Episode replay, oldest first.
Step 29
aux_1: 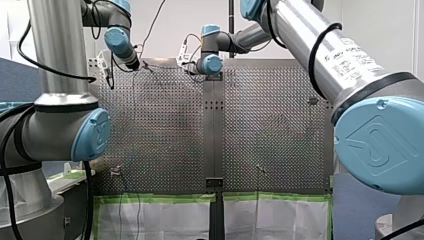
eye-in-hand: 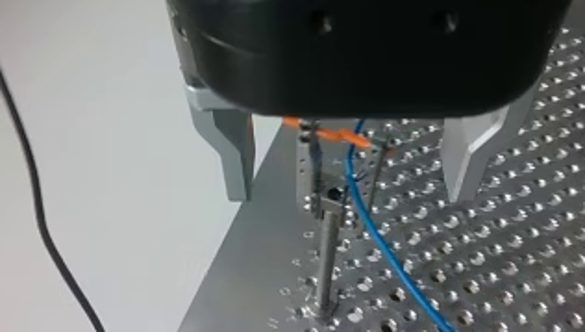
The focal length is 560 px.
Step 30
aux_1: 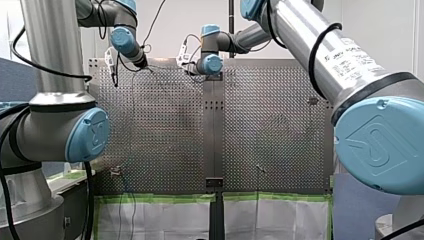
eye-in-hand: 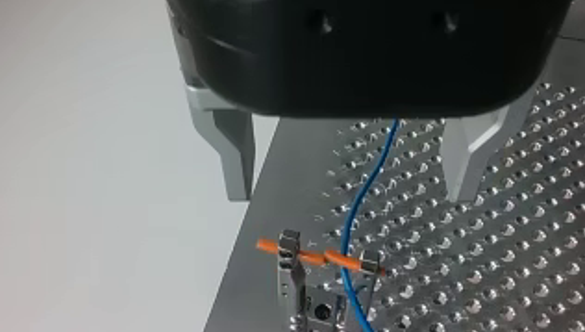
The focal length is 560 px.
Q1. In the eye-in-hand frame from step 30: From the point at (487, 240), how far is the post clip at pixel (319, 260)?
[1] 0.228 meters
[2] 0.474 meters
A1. [1] 0.228 meters

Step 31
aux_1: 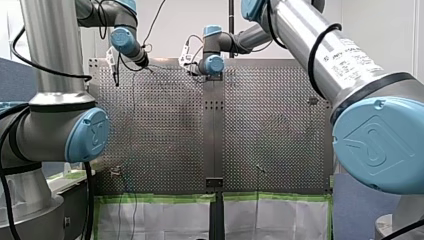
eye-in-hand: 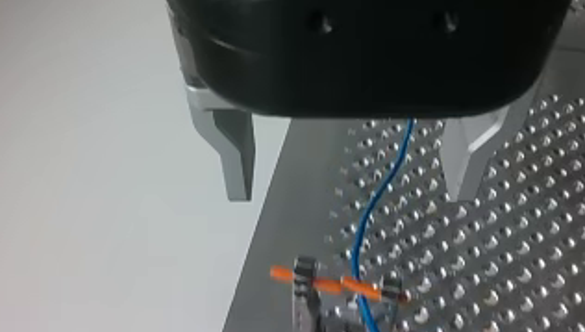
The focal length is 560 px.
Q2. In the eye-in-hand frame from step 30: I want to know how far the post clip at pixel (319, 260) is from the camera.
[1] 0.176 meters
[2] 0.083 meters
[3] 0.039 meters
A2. [1] 0.176 meters

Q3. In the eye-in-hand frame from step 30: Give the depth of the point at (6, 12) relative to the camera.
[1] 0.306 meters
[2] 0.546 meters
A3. [2] 0.546 meters

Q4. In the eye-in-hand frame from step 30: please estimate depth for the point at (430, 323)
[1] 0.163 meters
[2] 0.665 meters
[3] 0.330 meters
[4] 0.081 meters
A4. [3] 0.330 meters

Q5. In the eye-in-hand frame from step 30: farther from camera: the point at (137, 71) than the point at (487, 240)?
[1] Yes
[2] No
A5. [1] Yes

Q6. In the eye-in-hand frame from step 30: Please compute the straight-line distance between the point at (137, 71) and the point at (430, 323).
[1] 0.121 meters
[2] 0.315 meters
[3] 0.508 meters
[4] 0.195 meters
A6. [2] 0.315 meters

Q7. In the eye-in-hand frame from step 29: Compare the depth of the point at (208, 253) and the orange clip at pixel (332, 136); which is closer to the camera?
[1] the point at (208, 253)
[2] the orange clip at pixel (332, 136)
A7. [2] the orange clip at pixel (332, 136)

